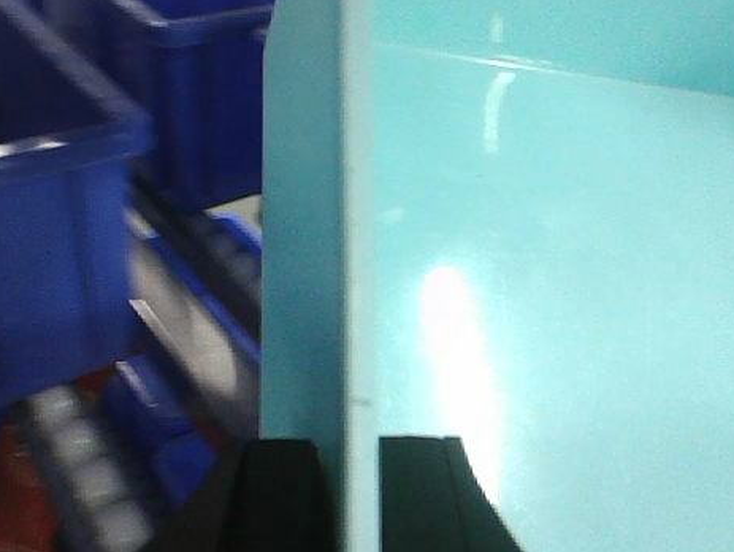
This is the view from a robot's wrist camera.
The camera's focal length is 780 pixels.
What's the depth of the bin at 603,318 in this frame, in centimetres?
22.2 cm.
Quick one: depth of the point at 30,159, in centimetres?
39.7 cm.
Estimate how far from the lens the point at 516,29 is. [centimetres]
24.7 cm.
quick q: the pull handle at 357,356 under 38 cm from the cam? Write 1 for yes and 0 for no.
Pull handle not visible.
